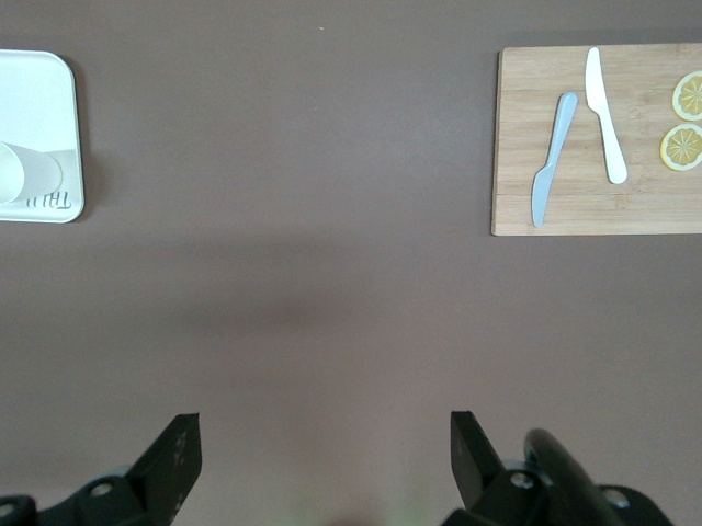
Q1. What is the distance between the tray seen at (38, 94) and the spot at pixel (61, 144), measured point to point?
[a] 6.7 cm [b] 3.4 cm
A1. [a]

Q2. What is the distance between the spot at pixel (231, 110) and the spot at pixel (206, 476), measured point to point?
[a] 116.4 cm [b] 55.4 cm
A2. [b]

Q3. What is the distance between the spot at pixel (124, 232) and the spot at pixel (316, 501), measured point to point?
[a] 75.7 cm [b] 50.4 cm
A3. [b]

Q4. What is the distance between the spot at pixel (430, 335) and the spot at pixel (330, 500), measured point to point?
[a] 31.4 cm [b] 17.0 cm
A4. [a]

